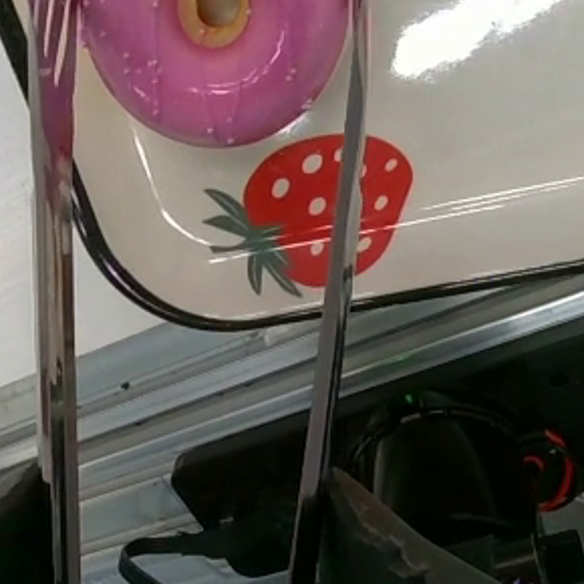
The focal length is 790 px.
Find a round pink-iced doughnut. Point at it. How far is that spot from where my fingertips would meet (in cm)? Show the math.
Where the fingertips would meet: pixel (182, 486), depth ≈ 14.9 cm
Round pink-iced doughnut: pixel (236, 83), depth ≈ 19.4 cm
Forward = object depth − fingertip depth = 19.4 − 14.9 = 4.5 cm
Right of the fingertips ≈ 1.1 cm
Down from the fingertips ≈ -9.4 cm
Total distance = √(forward² + right² + down²) = √(4.5² + 1.1² + (-9.4)²) = 10.5 cm
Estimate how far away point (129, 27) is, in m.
0.186
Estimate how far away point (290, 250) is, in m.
0.252
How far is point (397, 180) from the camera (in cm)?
23.7
